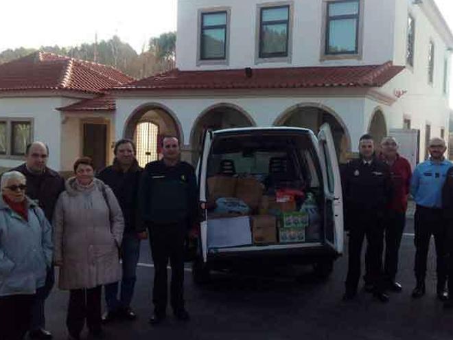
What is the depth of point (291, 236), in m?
6.141
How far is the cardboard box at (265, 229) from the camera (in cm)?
613.7
